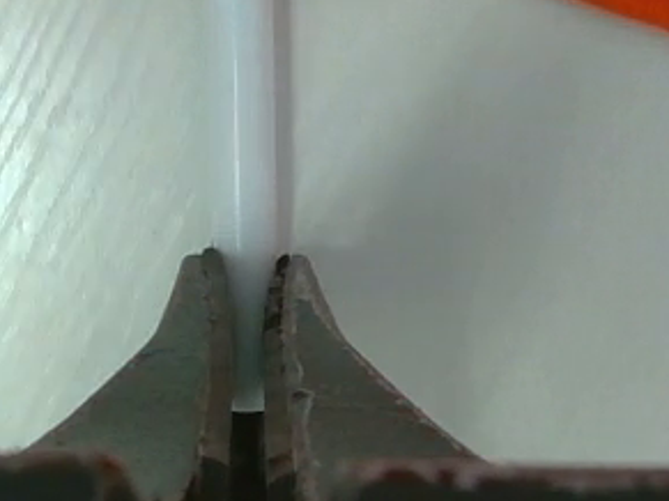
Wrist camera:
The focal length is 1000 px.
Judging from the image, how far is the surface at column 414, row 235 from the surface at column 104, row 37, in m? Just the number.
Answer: 0.056
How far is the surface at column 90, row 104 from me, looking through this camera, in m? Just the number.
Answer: 0.149
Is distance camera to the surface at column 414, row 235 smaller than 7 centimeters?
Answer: no
